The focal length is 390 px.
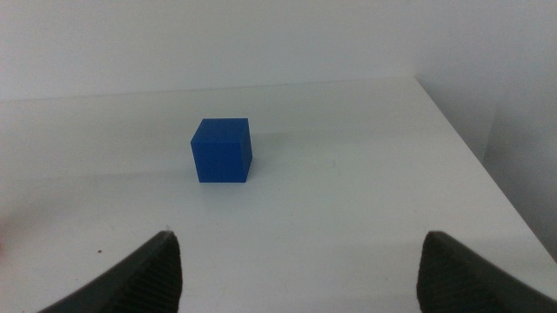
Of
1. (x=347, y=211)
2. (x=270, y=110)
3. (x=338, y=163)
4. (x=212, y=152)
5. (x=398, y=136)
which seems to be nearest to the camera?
(x=347, y=211)

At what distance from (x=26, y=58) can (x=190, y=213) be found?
1.381ft

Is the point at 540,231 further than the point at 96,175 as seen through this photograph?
Yes

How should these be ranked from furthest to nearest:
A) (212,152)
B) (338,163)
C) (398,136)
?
(398,136) > (338,163) > (212,152)

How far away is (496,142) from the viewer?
66.3cm

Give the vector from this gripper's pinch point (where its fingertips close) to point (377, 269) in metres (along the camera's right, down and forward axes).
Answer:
(0.074, 0.055, 0.188)

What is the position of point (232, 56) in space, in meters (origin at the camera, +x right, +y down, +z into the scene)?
(-0.061, -0.156, 0.600)

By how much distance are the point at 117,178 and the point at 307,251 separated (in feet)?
0.764

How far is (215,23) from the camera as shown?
1.878 ft

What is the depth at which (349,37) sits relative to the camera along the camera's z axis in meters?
0.587

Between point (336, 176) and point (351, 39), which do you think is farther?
point (351, 39)

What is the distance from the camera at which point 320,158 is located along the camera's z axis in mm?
442

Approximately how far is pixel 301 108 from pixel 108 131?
0.865 ft

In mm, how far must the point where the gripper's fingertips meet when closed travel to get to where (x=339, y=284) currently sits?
194

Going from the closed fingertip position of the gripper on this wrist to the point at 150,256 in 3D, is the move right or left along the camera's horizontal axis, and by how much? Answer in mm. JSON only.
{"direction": "left", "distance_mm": 37}

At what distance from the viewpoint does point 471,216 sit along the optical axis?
1.148 feet

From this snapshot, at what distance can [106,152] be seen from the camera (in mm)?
480

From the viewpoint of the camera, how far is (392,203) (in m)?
0.371

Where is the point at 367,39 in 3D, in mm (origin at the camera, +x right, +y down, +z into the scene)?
(142, -178, 589)

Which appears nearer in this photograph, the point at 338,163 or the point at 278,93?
the point at 338,163

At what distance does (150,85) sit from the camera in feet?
2.050

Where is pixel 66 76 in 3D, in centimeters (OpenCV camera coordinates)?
(-32.0, -12.7, 61.4)

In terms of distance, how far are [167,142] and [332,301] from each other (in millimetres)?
300

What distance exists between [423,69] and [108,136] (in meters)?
0.474

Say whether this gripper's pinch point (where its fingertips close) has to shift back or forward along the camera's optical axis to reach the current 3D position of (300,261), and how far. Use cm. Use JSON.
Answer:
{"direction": "forward", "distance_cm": 20.0}

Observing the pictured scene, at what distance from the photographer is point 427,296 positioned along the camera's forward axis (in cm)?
11.2

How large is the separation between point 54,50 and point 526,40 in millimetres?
695
